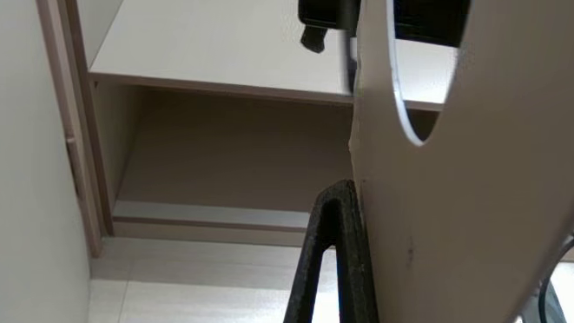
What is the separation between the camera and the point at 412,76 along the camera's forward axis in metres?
1.10

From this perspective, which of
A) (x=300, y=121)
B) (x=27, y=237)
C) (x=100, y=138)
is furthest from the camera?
(x=300, y=121)

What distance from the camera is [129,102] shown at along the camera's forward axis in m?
1.33

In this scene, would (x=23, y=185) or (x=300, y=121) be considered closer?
(x=23, y=185)

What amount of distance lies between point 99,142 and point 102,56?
158 millimetres

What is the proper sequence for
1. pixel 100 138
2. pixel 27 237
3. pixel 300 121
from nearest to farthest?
pixel 27 237 → pixel 100 138 → pixel 300 121

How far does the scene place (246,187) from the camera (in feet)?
4.41

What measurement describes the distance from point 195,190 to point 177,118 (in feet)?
0.86

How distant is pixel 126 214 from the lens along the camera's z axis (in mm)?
1202

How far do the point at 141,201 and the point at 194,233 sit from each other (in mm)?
130

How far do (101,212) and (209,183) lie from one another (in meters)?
0.25

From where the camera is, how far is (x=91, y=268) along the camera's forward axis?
3.845 ft

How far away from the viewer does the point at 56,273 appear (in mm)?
923

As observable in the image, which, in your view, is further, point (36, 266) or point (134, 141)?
point (134, 141)

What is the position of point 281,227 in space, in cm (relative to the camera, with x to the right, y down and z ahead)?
(-0.8, 14.8, 126.9)

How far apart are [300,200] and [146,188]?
13.76 inches

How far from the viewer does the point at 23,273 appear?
0.78 metres

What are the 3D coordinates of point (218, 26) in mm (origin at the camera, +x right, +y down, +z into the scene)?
(-138, -276, 1221)

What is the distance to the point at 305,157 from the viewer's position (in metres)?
1.47

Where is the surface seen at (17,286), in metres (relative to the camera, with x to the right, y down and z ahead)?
(-0.355, 0.166, 0.753)

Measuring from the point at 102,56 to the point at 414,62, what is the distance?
0.60 metres

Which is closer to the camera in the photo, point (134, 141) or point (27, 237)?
point (27, 237)

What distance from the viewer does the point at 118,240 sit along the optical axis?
4.050ft
